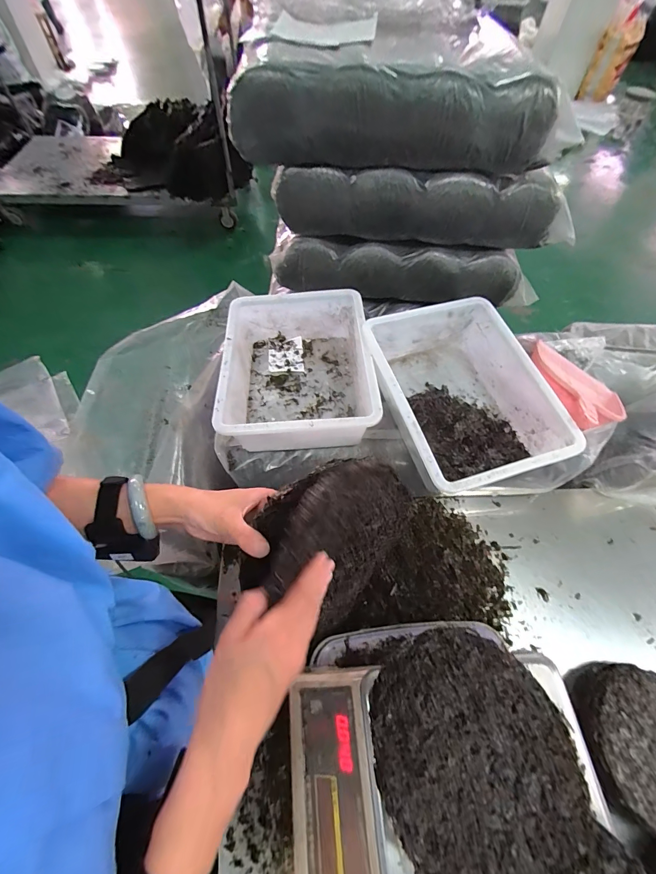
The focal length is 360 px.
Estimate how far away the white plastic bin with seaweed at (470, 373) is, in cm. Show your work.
Opposite edges: (427, 306), (521, 494)
Actual size ≈ 40.1 cm
Size in pixels = sqrt((521 - 427)^2 + (494 - 306)^2) = 210 px
Distance = focal length * actual size / size in pixels = 360 * 40.1 / 210 = 68.7 cm
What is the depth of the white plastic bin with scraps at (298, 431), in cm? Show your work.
Opposite edges: (214, 404), (382, 405)
Actual size ≈ 33.8 cm
Size in pixels = sqrt((382 - 214)^2 + (405 - 404)^2) = 168 px
Distance = focal length * actual size / size in pixels = 360 * 33.8 / 168 = 72.4 cm
